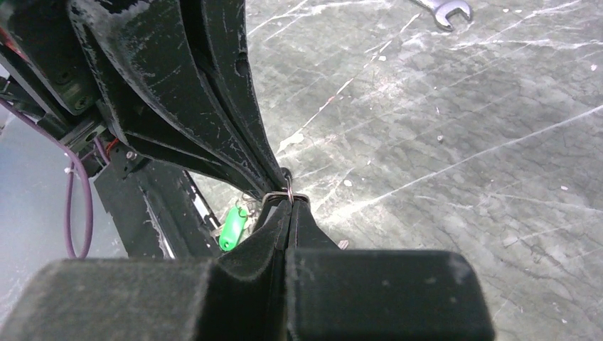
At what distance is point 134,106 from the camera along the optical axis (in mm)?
117

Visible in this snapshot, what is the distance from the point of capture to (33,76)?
9.1cm

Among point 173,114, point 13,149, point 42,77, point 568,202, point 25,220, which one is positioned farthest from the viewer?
point 13,149

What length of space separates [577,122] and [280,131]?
270 millimetres

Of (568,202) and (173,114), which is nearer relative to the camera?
(173,114)

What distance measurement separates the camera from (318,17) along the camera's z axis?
0.385 metres

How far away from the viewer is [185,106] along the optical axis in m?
0.101

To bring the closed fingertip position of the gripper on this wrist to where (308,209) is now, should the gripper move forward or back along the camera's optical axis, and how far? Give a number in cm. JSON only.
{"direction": "back", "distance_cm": 1.9}

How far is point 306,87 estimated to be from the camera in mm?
359

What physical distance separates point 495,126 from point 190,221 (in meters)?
0.331

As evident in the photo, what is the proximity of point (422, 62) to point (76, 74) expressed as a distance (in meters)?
0.303

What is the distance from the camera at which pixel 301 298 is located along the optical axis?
0.031 metres

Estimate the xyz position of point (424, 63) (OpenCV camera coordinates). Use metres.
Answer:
(0.120, -0.107, 0.312)

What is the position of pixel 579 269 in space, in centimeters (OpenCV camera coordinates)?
(19.5, 7.2, 21.8)

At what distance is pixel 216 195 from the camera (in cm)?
35.9

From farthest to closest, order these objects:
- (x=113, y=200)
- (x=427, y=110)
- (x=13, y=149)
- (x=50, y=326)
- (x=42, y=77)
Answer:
1. (x=13, y=149)
2. (x=113, y=200)
3. (x=427, y=110)
4. (x=42, y=77)
5. (x=50, y=326)

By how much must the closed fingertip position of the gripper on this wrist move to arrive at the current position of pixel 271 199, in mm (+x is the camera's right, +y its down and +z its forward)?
(-12, -3, 4)

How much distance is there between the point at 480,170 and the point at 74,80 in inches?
10.95

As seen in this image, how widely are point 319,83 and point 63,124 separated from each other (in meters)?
0.268

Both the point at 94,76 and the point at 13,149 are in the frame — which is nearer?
the point at 94,76

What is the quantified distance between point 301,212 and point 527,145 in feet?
0.754

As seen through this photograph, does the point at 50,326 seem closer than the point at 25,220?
Yes

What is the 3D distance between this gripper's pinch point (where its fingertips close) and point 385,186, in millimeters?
160

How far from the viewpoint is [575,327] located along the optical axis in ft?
0.687

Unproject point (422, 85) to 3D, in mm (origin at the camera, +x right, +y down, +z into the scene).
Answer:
(115, -83, 305)

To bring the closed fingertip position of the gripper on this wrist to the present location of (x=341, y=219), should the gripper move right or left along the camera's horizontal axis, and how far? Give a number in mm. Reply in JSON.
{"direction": "right", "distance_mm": 39}

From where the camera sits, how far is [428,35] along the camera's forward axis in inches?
12.59
